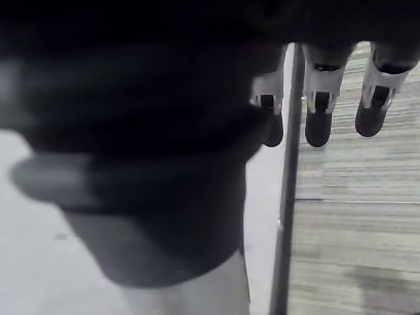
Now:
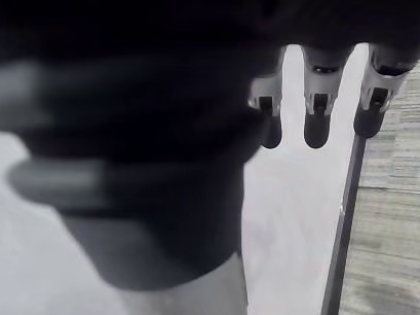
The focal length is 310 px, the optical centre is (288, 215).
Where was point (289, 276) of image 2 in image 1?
hidden
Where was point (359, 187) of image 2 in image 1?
[296, 200]
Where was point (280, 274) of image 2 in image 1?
hidden
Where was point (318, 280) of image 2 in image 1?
[261, 299]
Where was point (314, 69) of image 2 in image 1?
on the gripper
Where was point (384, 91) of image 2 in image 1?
on the gripper
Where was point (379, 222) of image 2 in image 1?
[317, 233]
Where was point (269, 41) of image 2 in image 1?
on the gripper
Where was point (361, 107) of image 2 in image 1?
on the gripper
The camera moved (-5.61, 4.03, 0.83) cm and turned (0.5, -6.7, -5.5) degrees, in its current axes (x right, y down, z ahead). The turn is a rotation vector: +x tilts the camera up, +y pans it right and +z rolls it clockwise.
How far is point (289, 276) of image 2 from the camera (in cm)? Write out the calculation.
Same point in image 1: hidden, so can't triangulate
Depth by eye ≈ 49.6 cm
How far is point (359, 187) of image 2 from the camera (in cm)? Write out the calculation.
Same point in image 1: (296, 200)
Lens distortion: small
Corrected for the turn = (296, 200) rotated by (-0.5, 6.7, 5.5) degrees = (334, 205)
Shift in x = 334 - 359 = -25 px
Pixels from centre = 334 - 288 = 46 px
Depth = (focal length * move right - pixels from centre * move ahead) / shift = (310 * (-5.61) - 46 * 0.83) / (-25) = (-1739.1 - 38.18) / (-25) = -1777.28 / (-25) = 71.1 cm
